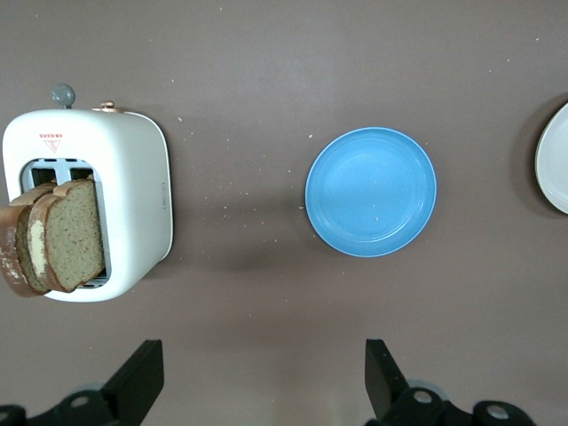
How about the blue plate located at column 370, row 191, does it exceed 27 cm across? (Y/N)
N.
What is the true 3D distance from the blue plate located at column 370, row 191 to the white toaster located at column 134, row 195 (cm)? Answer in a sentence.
Going straight from the blue plate located at column 370, row 191 to the white toaster located at column 134, row 195 covers 33.7 cm.
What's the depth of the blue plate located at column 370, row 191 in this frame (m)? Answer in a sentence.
The blue plate located at column 370, row 191 has a depth from the camera of 0.535 m.
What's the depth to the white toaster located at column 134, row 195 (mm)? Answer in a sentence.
From the lens, the white toaster located at column 134, row 195 is about 402 mm away.
